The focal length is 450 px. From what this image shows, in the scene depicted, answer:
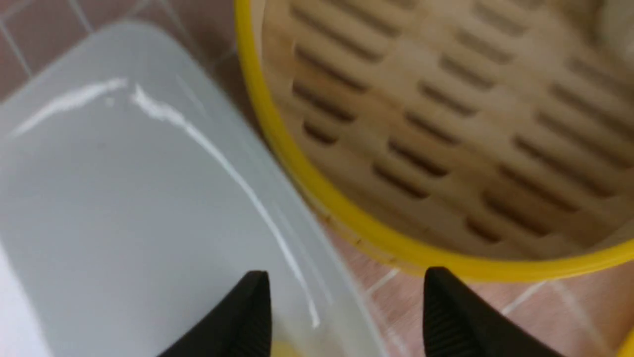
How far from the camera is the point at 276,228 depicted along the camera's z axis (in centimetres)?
23.3

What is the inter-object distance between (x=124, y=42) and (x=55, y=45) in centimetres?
4.8

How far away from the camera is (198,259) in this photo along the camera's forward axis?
242 mm

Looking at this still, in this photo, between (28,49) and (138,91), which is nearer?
(138,91)

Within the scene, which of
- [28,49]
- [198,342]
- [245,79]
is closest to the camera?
[198,342]

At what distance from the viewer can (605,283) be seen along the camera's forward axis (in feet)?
0.800

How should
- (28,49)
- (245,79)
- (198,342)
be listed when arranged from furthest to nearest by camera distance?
(28,49), (245,79), (198,342)

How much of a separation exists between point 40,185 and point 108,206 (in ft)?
0.135

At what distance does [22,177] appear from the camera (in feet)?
0.827

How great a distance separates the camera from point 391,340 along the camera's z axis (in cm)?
24.0

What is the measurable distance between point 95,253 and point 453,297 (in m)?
0.213

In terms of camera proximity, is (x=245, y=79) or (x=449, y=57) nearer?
(x=245, y=79)

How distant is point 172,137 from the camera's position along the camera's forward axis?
25.1 centimetres

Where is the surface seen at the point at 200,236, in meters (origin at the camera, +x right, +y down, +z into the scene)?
(-0.069, 0.027, 0.244)

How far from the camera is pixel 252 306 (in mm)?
98

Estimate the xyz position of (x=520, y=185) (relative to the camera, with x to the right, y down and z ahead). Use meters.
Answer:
(0.099, 0.000, 0.230)

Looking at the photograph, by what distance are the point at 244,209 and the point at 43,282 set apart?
11.5cm

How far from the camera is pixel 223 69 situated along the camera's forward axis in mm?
268

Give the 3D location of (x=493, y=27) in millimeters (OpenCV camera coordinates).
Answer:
(90, -86, 244)

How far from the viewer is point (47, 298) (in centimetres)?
24.1

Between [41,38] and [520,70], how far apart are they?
28.3 cm

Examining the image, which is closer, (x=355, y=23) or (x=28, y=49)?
(x=355, y=23)

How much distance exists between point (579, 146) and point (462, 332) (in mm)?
182
